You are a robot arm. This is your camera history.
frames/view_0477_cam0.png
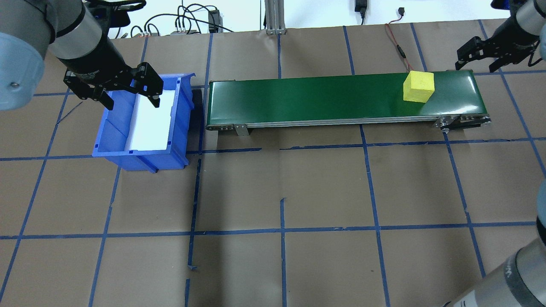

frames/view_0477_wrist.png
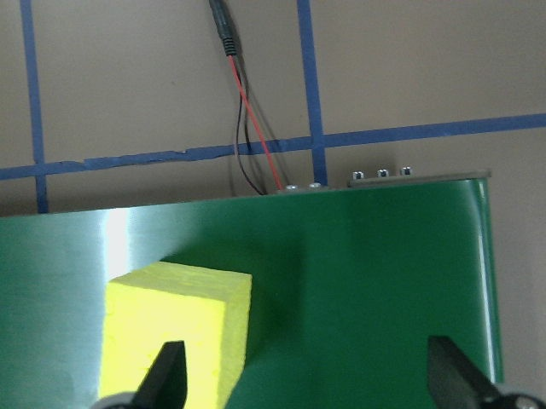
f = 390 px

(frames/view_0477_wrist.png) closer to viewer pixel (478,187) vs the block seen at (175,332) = block seen at (175,332)
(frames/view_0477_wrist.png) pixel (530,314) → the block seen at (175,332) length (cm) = 25.1
